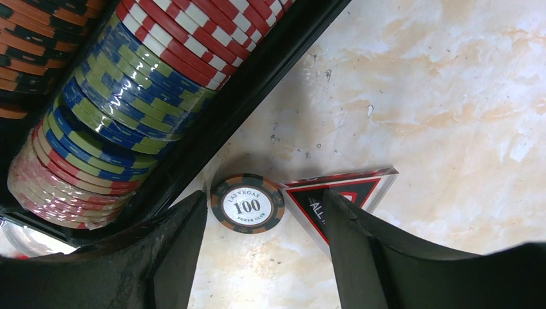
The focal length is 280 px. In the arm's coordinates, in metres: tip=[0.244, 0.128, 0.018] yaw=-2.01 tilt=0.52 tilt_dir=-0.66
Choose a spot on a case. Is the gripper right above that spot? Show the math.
Case: pixel (251, 84)
Spot straight below the gripper: (265, 194)
Error right in the picture ≈ -0.008 m
Error up in the picture ≈ 0.060 m
Picture right, in the arm's axes = (cos(yaw), sin(yaw)) = (cos(-2.01), sin(-2.01)) = (-0.425, -0.905)
Picture up, in the arm's axes = (-sin(yaw), cos(yaw)) = (0.905, -0.425)
Move = error right * picture right + error up * picture up = -0.008 * (-0.425, -0.905) + 0.060 * (0.905, -0.425) = (0.058, -0.018) m
Goal = tip + move = (0.244, 0.128) + (0.058, -0.018) = (0.302, 0.110) m
Length of the move = sqrt(0.058^2 + (-0.018)^2) = 0.061 m
Lined up (within 0.02 m)? 0.061 >= 0.02, so no
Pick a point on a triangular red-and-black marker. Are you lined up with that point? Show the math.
Triangular red-and-black marker: pixel (310, 203)
Spot straight below the gripper: (265, 194)
Error right in the picture ≈ 0.025 m
Error up in the picture ≈ -0.009 m
Picture right, in the arm's axes = (cos(yaw), sin(yaw)) = (cos(-2.01), sin(-2.01)) = (-0.425, -0.905)
Picture up, in the arm's axes = (-sin(yaw), cos(yaw)) = (0.905, -0.425)
Move = error right * picture right + error up * picture up = 0.025 * (-0.425, -0.905) + (-0.009) * (0.905, -0.425) = (-0.019, -0.019) m
Goal = tip + move = (0.244, 0.128) + (-0.019, -0.019) = (0.225, 0.109) m
Length of the move = sqrt((-0.019)^2 + (-0.019)^2) = 0.027 m
Lined up (within 0.02 m)? 0.027 >= 0.02, so no
